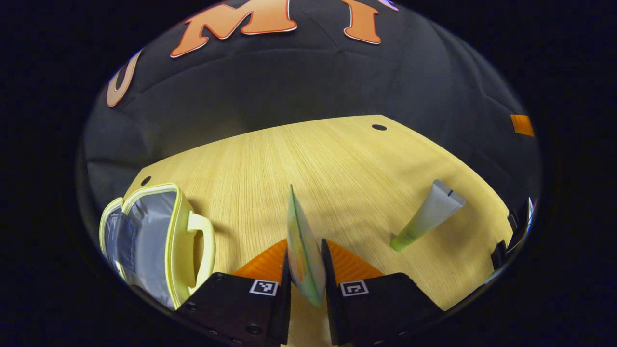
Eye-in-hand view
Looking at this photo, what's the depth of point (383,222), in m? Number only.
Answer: 0.208
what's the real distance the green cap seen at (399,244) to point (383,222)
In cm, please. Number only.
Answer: 5.3
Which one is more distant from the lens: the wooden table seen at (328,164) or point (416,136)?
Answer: point (416,136)
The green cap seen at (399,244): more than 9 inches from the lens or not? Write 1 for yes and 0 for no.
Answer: 0
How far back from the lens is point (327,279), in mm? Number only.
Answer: 78
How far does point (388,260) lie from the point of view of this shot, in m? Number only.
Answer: 0.157
